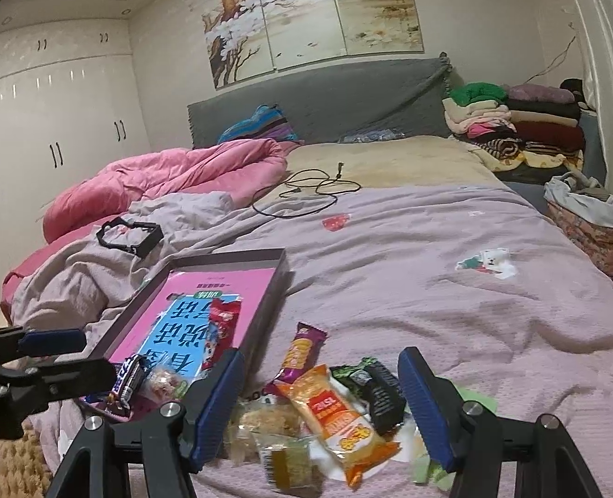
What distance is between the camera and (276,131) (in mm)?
2025

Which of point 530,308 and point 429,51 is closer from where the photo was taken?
point 530,308

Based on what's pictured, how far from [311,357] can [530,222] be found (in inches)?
19.06

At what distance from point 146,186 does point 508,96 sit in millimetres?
1915

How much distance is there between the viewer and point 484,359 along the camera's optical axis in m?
0.212

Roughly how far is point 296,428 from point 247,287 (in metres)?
0.236

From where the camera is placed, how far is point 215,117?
87.16 inches

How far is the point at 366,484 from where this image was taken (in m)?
0.143

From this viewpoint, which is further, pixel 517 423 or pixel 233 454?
pixel 233 454

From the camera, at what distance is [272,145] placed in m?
1.086

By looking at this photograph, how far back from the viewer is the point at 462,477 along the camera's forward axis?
0.042 m

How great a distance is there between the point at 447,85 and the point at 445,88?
0.102ft

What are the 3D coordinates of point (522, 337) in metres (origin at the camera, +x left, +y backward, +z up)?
(-0.217, -0.215, -0.084)

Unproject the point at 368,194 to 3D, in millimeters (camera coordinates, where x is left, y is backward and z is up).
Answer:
(-154, -696, 139)

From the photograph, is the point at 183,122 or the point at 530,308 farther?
the point at 183,122

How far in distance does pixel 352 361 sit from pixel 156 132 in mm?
3214

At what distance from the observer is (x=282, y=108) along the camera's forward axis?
2037 millimetres

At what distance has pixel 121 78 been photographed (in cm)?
215.0

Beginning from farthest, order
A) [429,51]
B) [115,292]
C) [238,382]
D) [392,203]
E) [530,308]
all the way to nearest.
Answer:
[429,51]
[392,203]
[115,292]
[530,308]
[238,382]

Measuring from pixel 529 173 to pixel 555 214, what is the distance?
0.998 ft

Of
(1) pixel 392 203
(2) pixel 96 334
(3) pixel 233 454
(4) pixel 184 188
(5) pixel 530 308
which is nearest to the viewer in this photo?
(3) pixel 233 454

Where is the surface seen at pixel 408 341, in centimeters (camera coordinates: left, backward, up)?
(-9.5, -24.2, -8.5)

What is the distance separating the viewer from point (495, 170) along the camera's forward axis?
1.238 meters
